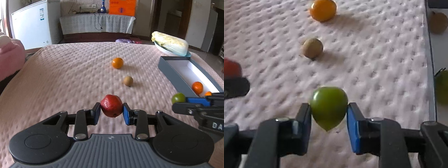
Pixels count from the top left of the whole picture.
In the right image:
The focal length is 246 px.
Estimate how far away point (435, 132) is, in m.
0.08
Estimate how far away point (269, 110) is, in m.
0.24
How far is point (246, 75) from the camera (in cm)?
28.6
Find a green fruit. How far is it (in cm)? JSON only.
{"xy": [328, 107], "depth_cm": 14.3}
